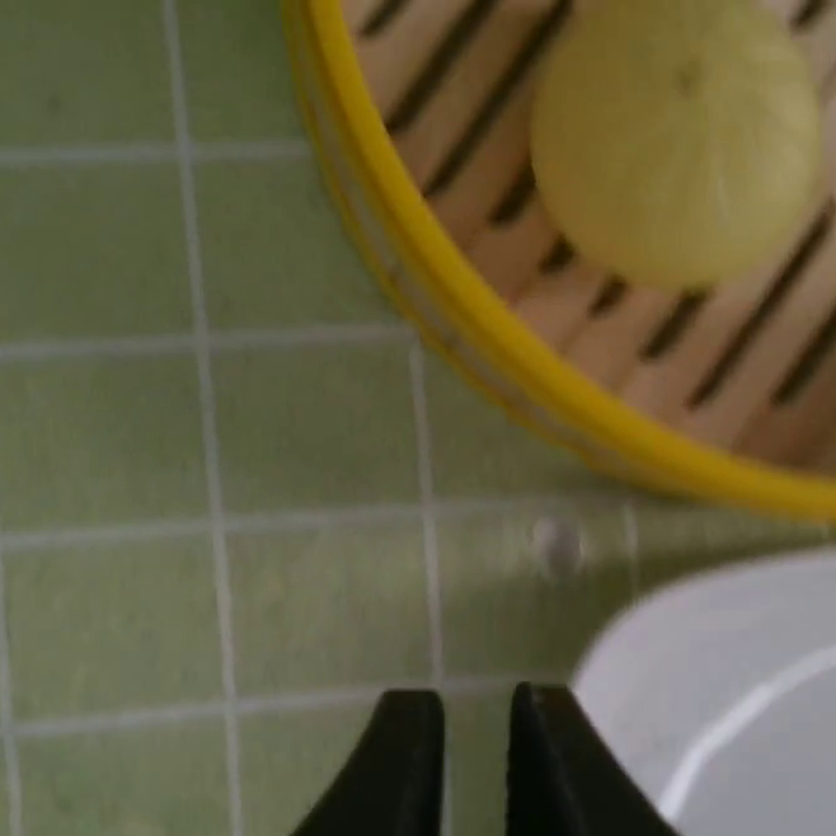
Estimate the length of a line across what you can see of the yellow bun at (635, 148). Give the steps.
Actual size ≈ 5.6 cm
Edges: (530, 148), (822, 148)
Size in pixels = 822 - 530 = 292 px
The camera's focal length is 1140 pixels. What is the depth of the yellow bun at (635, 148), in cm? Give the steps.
Depth = focal length * actual size / size in pixels = 1140 * 5.6 / 292 = 21.9 cm
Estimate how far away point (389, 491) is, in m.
0.272
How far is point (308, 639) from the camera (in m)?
0.270
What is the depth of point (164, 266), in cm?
26.4
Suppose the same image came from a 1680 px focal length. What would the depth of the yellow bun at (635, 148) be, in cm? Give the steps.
Depth = focal length * actual size / size in pixels = 1680 * 5.6 / 292 = 32.2 cm
